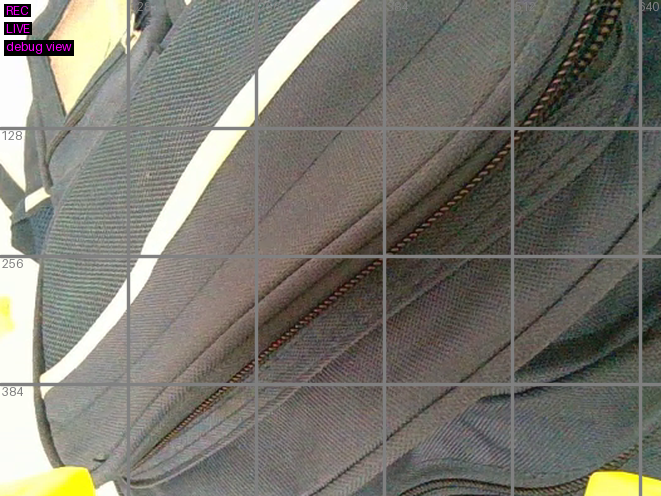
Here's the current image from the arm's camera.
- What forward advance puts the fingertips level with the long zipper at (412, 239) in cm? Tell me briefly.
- 3.5 cm from the fingertips.
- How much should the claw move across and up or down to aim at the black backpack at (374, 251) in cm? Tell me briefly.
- The offset is 0.7 cm to the right and 3.5 cm up.
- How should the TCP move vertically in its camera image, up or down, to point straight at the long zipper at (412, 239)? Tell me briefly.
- I'd say up.
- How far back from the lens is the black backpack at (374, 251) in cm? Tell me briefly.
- I'd estimate 11.1 cm.
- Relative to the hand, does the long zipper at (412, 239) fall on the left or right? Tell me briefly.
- It's right for the long zipper at (412, 239).
